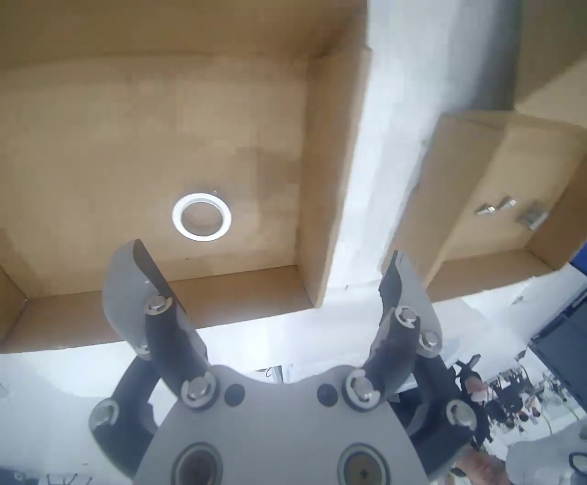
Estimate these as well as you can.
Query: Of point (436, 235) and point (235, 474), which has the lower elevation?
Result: point (436, 235)
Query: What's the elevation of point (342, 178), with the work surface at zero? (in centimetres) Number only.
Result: 6.9
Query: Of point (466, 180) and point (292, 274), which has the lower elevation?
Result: point (292, 274)
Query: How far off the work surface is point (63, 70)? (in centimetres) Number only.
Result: 0.0
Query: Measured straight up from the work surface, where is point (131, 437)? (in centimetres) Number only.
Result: 17.4
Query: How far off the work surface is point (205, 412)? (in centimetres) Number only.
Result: 17.6
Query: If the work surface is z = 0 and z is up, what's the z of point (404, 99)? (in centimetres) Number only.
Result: 0.0
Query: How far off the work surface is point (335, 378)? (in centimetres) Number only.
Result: 17.5
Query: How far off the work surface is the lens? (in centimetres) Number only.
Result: 19.8
